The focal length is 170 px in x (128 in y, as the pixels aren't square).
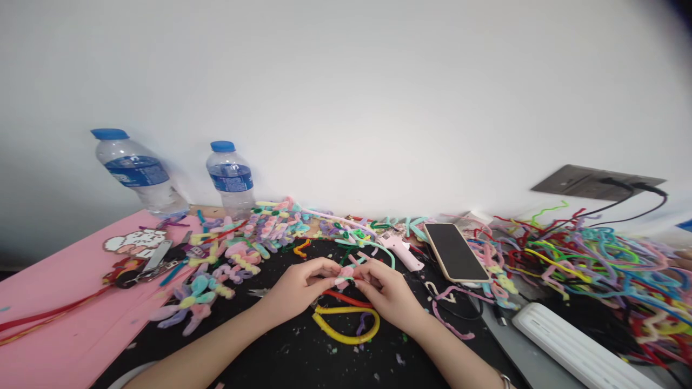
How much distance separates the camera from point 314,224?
422 millimetres

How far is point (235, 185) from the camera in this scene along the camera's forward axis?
305 millimetres

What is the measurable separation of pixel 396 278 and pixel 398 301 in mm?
34

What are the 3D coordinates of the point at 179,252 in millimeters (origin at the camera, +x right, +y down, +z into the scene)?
(-291, 133, 298)

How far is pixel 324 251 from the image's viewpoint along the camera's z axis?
356 millimetres

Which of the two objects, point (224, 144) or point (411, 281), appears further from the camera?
point (411, 281)

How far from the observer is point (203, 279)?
0.258 meters

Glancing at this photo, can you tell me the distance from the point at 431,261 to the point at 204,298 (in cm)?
40.2

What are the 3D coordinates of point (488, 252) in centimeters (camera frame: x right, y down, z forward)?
(31.6, 16.8, 37.7)

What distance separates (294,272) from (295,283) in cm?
1.6

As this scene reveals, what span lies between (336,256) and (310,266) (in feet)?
0.375

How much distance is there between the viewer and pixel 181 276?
27.1 cm

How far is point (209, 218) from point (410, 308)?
17.24 inches

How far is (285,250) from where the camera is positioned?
0.341m

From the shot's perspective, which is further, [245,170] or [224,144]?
[245,170]

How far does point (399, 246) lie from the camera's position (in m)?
0.365

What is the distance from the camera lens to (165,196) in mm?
337

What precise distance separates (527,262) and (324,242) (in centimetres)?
44.8

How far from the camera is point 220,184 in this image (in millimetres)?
307

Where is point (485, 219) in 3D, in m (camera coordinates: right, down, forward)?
(0.345, 0.082, 0.423)
